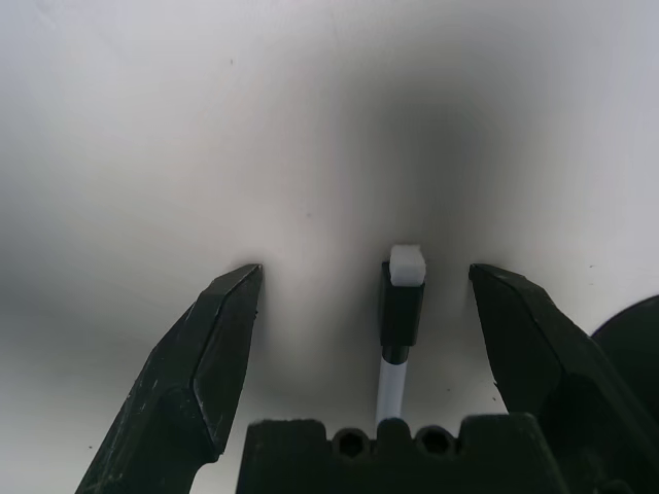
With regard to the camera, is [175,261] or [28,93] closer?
[28,93]

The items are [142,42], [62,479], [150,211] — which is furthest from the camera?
[62,479]

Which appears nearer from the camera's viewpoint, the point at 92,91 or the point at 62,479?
the point at 92,91

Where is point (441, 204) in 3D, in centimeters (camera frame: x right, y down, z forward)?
(3.0, -1.0, 10.7)

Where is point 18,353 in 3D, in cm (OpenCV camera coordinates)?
(-10.7, 3.8, 13.9)

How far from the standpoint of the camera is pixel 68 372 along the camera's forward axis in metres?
0.143

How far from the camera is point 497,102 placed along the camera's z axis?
94 mm

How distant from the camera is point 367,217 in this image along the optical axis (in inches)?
4.33

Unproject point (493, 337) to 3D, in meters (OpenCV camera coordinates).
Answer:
(0.044, 0.024, 0.106)

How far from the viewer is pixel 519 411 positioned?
9.1 cm

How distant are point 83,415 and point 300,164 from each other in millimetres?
134

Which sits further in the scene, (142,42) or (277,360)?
(277,360)

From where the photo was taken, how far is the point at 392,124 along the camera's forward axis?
0.097m

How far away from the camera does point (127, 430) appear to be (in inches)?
2.59

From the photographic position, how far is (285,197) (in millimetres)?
107

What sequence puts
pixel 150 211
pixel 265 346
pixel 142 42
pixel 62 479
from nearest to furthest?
pixel 142 42, pixel 150 211, pixel 265 346, pixel 62 479

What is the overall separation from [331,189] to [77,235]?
0.240ft

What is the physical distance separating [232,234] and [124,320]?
5.1cm

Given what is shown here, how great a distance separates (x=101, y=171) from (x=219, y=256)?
1.49 inches

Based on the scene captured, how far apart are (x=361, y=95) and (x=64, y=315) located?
0.377ft

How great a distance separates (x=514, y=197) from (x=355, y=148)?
0.043 meters

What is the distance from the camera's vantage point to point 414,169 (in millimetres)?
103

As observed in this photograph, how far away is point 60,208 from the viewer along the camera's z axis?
4.36 inches
